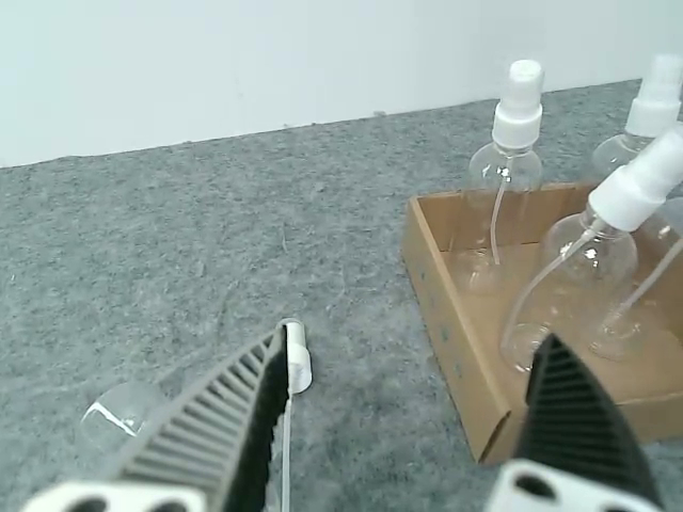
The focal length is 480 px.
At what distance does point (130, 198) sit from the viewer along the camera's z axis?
414 millimetres

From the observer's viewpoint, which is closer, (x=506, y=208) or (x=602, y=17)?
(x=506, y=208)

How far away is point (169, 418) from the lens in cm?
9.0

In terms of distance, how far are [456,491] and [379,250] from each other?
0.576 feet

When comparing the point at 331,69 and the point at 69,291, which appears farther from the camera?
the point at 331,69

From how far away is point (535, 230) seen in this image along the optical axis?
1.129 ft

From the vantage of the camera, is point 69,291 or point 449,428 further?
point 69,291

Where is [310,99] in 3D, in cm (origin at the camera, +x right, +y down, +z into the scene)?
(-3.1, -16.5, 49.7)

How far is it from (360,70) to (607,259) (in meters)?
0.350

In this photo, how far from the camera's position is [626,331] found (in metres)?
0.296

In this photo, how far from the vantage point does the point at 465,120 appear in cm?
52.1

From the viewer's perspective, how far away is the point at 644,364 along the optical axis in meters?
0.278

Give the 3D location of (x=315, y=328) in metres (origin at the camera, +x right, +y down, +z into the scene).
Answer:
(-0.016, 0.043, 0.302)

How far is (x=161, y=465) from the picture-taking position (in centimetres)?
8.0

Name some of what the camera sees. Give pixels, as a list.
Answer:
- clear bottle (121, 410)

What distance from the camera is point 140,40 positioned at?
41.7 cm

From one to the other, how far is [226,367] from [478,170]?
0.211 meters

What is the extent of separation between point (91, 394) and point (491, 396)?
213 millimetres
